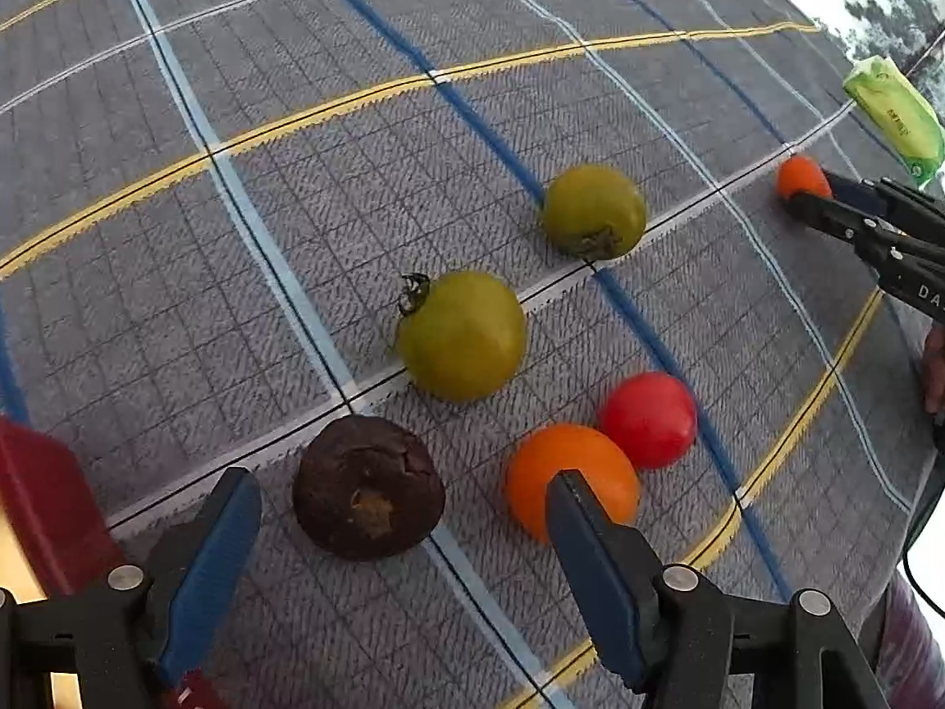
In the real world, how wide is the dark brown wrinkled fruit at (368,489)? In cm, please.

3.6

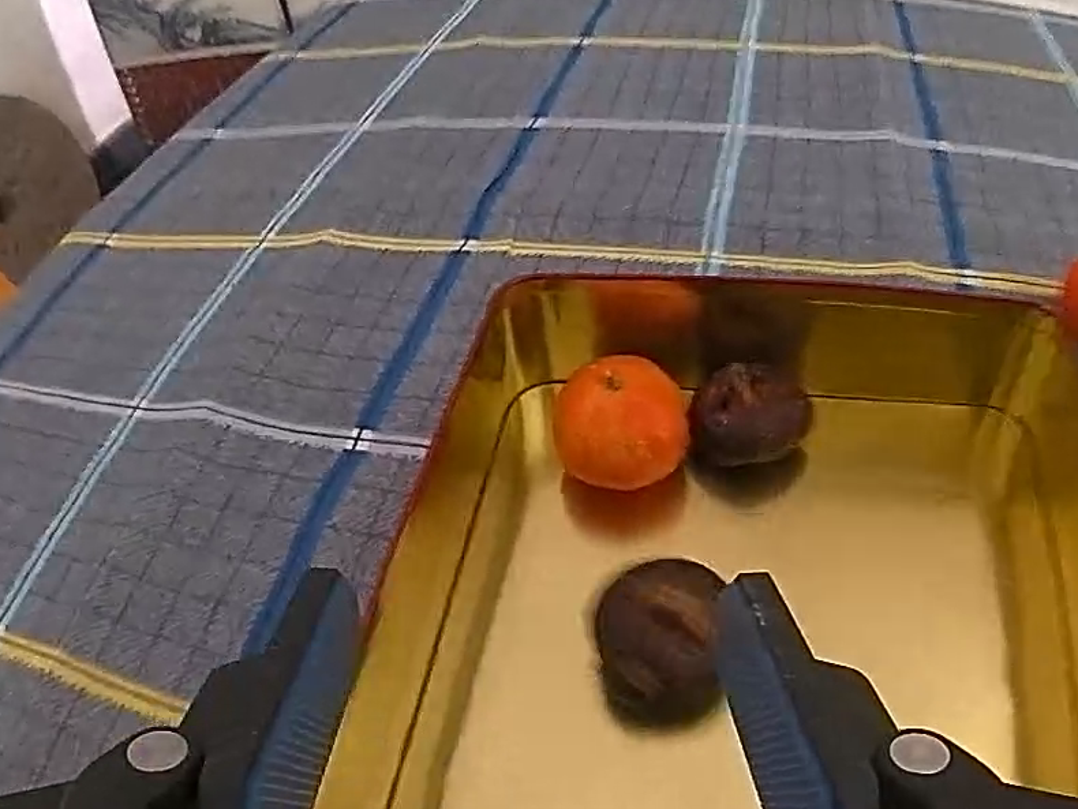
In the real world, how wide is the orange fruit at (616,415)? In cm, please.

3.9

